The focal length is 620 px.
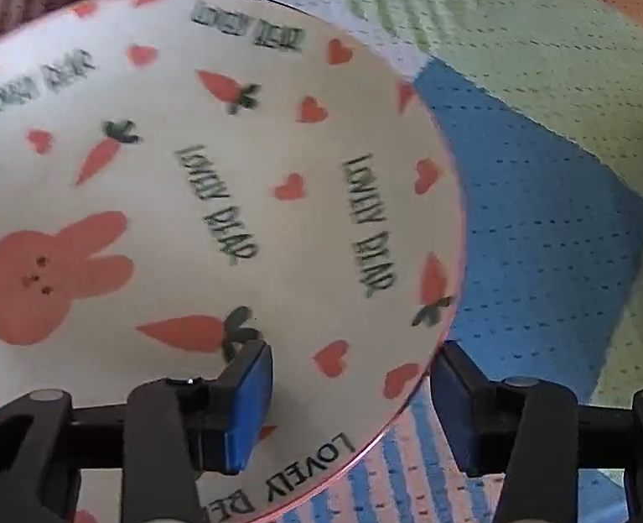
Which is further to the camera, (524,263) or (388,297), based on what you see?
(524,263)

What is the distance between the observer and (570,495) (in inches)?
2.54

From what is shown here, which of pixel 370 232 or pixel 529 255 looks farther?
pixel 529 255

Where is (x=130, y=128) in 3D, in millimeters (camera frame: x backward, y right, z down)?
(-224, -72, -49)

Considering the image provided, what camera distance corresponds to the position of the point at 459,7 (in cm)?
30.0

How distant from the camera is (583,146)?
0.264m

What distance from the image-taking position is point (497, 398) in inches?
3.92

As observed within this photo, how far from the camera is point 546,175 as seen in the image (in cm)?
25.4

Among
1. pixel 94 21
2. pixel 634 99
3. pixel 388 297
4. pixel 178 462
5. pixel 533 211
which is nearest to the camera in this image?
pixel 178 462

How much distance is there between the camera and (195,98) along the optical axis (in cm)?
23.0

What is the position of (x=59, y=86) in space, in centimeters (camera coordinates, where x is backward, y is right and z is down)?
(-21.6, -10.0, -6.4)

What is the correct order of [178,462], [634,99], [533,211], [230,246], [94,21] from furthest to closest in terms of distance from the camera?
[634,99], [533,211], [94,21], [230,246], [178,462]

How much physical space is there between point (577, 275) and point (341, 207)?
10.6 cm

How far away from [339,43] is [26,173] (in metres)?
0.122

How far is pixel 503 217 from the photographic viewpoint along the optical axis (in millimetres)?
242

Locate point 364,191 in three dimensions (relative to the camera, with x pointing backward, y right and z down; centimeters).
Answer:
(-18.8, 1.3, -2.1)

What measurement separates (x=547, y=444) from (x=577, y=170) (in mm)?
209

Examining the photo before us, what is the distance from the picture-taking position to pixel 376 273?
0.565ft

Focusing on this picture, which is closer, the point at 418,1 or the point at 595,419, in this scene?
the point at 595,419

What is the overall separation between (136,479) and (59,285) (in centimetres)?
13.3

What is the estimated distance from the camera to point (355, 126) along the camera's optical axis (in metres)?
0.196

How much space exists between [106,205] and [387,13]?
6.75 inches

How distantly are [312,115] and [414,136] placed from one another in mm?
41
